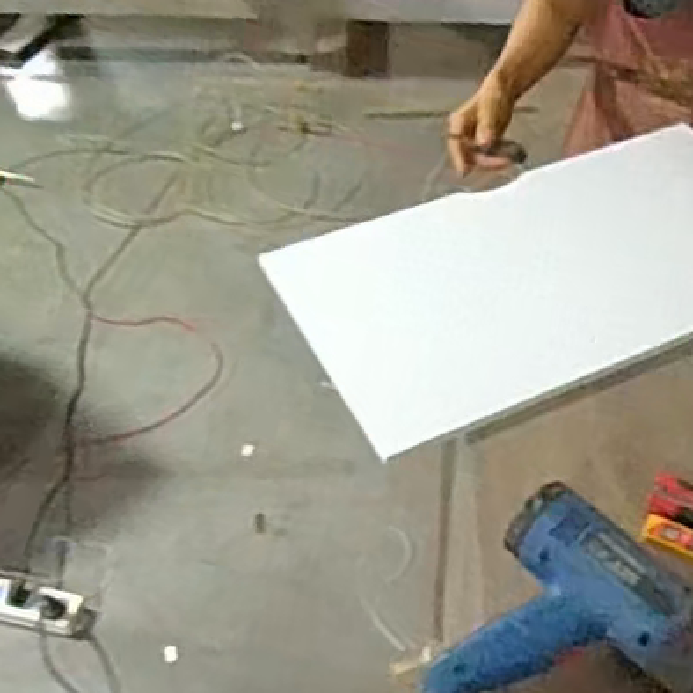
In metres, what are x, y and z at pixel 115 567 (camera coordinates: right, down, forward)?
(-0.363, 0.348, 1.770)

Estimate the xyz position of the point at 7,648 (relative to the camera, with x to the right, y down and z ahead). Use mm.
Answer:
(-488, 436, 1643)

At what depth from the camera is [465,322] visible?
1.20 meters

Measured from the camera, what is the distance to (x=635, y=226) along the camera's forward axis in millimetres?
1253

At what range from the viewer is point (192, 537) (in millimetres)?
1815

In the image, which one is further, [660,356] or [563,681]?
[660,356]

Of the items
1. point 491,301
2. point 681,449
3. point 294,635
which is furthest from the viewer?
point 294,635

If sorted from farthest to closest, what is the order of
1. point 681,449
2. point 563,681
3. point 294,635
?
point 294,635 > point 681,449 > point 563,681

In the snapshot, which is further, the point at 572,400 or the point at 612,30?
the point at 612,30

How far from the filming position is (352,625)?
1.90 meters

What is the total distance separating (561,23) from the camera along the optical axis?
1.37 m

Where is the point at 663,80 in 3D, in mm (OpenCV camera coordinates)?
(401, -337, 1294)

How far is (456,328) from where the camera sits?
119.6cm

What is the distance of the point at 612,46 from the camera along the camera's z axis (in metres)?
1.30

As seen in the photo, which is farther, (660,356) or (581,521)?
(660,356)

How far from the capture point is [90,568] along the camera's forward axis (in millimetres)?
1765

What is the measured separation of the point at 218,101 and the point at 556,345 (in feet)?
6.23

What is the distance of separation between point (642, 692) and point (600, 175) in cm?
68.5

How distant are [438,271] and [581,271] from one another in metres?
0.18

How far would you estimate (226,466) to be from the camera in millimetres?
1946

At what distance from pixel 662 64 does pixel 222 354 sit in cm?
114.2

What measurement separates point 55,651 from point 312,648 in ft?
1.45

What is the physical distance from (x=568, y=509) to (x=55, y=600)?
1.09 meters
